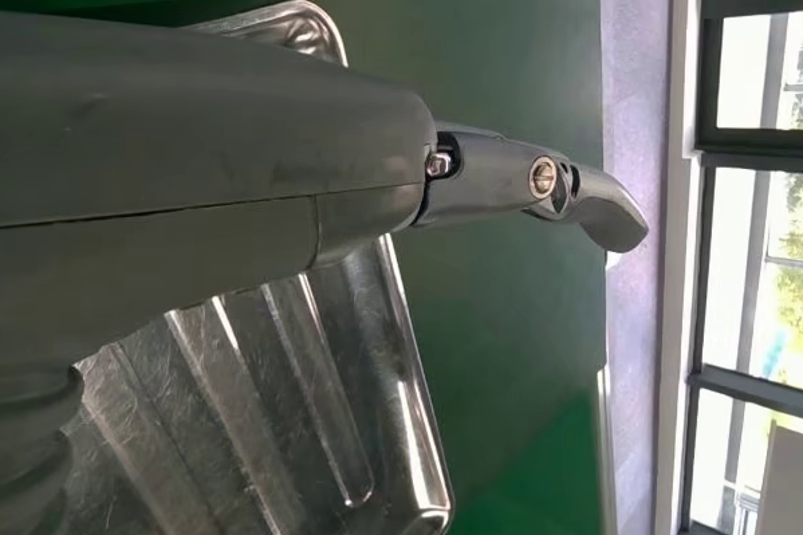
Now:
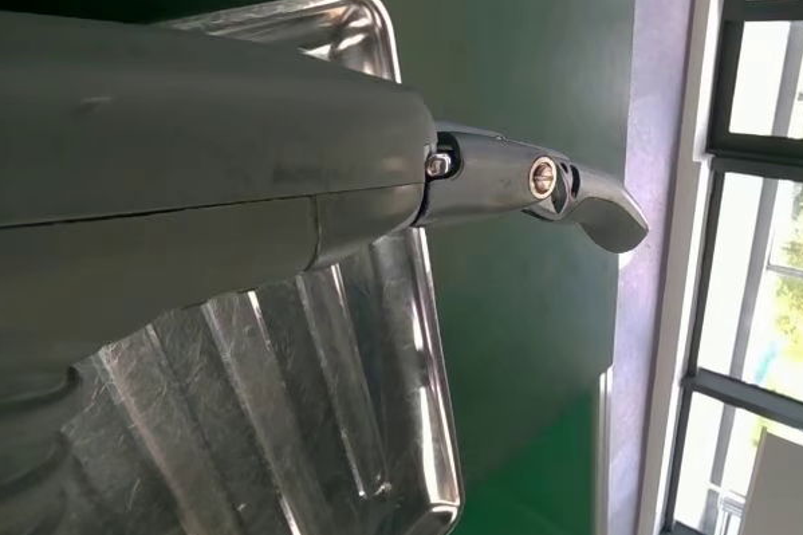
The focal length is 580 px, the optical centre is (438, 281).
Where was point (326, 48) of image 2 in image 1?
hidden
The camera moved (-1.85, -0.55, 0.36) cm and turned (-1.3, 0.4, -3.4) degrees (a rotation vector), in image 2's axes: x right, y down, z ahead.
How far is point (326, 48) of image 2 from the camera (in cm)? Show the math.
In image 1: hidden, so can't triangulate
Depth by eye ~ 24.4 cm
